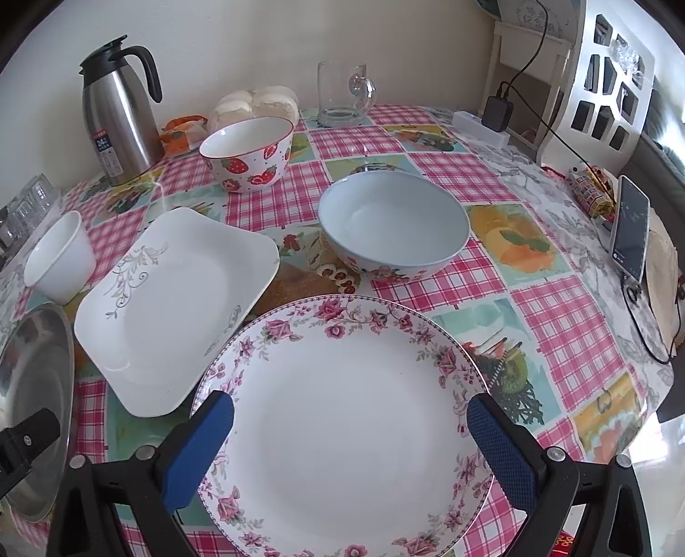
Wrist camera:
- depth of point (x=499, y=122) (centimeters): 40.5
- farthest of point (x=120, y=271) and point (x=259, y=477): point (x=120, y=271)
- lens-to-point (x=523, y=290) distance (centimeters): 22.8
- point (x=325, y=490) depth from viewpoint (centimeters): 13.1
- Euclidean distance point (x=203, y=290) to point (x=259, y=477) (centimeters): 15.5
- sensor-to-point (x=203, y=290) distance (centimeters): 21.9
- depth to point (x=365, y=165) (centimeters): 35.0
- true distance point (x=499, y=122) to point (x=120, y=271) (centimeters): 61.0
